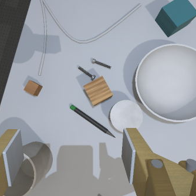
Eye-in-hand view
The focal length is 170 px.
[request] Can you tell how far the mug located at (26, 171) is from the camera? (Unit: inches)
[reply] 13.4 inches
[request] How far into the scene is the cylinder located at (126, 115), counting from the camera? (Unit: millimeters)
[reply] 312 millimeters
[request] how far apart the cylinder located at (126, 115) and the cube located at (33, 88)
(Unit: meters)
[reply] 0.184 meters
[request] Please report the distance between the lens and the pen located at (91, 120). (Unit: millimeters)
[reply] 339 millimeters
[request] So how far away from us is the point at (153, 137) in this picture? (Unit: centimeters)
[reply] 34.3 centimeters
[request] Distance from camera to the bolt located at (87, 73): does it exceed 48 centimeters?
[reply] no
